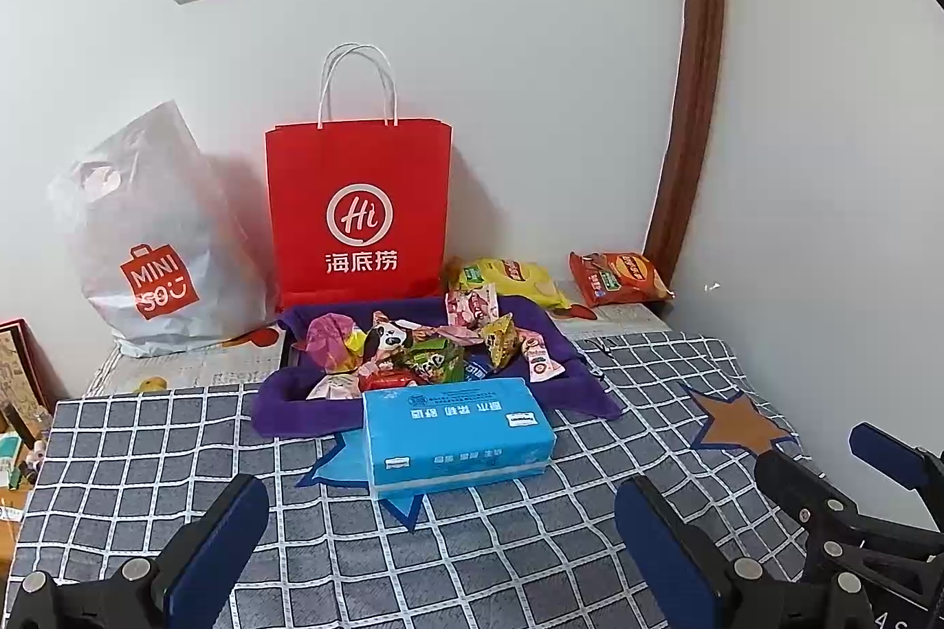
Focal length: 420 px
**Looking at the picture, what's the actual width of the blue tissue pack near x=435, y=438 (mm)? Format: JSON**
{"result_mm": 92}

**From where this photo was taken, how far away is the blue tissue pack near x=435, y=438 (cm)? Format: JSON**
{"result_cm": 33.4}

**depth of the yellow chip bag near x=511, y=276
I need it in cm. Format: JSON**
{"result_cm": 64.7}

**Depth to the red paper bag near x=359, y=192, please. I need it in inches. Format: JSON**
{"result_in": 19.4}

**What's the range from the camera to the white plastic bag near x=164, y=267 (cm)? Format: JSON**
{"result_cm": 43.2}

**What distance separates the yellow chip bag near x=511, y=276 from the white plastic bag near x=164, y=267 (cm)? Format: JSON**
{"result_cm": 50.0}

